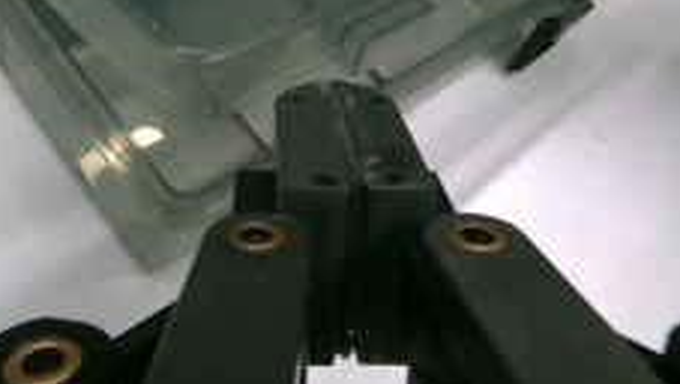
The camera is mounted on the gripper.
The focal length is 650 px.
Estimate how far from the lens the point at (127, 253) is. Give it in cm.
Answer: Roughly 14.9 cm
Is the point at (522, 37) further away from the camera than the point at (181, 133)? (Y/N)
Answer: Y
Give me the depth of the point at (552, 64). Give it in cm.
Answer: Roughly 24.4 cm
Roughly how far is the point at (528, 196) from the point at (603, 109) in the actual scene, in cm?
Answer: Roughly 6.0 cm
